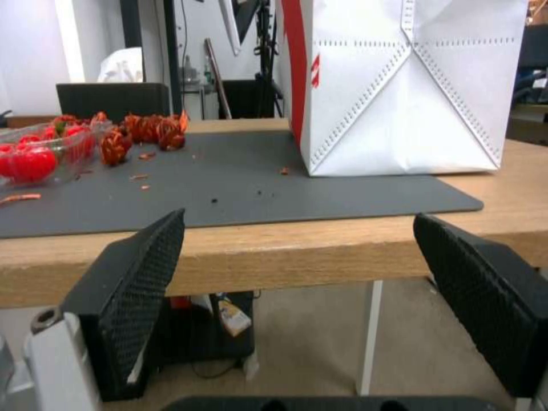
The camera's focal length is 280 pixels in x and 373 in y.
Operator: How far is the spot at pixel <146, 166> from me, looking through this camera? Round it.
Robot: about 13 inches
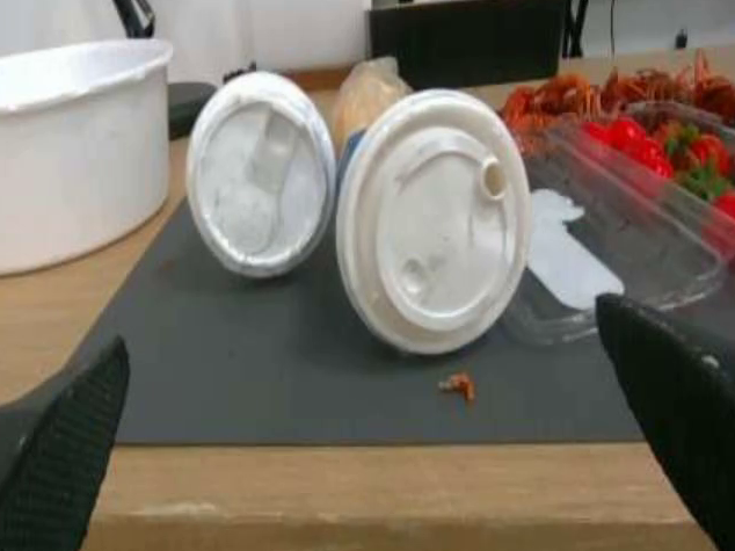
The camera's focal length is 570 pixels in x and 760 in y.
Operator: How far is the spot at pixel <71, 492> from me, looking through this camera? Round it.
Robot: about 4 inches
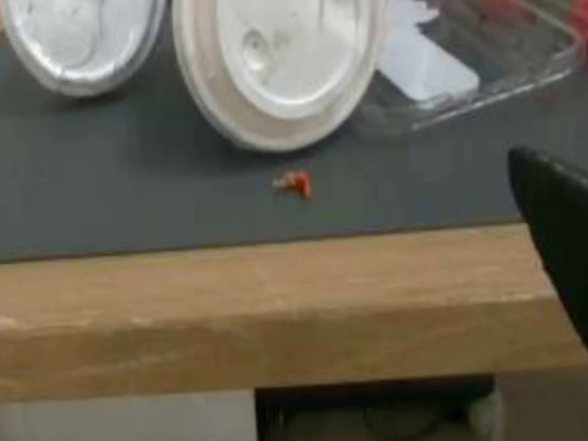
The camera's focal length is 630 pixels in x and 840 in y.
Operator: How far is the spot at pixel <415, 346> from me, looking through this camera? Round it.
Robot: about 8 inches
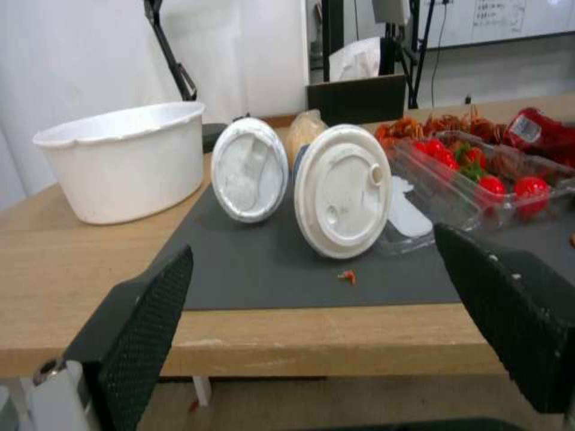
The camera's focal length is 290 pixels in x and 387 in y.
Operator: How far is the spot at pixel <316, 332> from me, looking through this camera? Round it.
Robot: about 8 inches
